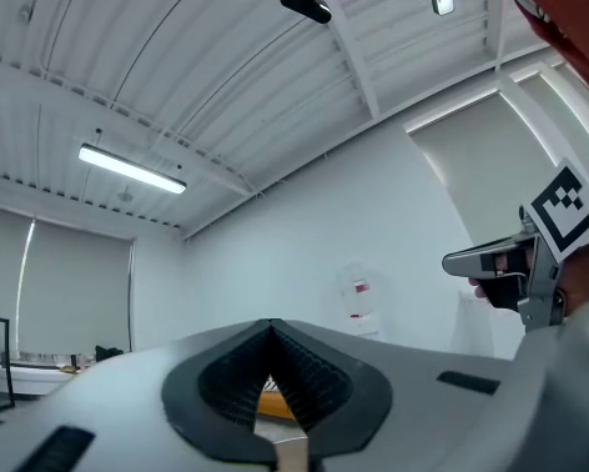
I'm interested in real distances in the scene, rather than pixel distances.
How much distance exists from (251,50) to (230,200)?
216.5cm

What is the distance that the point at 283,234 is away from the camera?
234.5 cm

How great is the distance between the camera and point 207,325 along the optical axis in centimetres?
287.0

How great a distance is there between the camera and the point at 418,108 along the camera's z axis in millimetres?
1673

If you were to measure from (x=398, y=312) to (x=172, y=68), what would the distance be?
2906 millimetres

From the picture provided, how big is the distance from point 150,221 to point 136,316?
167.5 centimetres

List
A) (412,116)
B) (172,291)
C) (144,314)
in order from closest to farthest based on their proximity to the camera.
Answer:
1. (412,116)
2. (144,314)
3. (172,291)

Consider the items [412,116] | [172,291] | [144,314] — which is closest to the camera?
[412,116]

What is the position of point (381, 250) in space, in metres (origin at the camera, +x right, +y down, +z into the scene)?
(0.846, 0.144, 1.796)

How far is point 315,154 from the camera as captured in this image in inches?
85.70

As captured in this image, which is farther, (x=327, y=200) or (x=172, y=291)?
(x=172, y=291)

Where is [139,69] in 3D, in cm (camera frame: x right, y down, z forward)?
(-117.8, -131.8, 85.2)

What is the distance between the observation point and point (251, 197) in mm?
2674

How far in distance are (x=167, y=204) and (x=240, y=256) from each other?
1630mm

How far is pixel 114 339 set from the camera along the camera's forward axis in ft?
6.20

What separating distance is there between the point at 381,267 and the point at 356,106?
1853mm

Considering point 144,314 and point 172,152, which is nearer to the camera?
point 172,152

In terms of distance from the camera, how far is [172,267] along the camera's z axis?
299.0 cm

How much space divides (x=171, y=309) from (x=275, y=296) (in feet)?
6.52

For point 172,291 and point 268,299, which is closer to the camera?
point 268,299

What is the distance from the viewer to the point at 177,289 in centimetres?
296.8

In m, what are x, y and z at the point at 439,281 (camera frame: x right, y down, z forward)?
(1.318, 0.419, 1.514)

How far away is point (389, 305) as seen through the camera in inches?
67.03
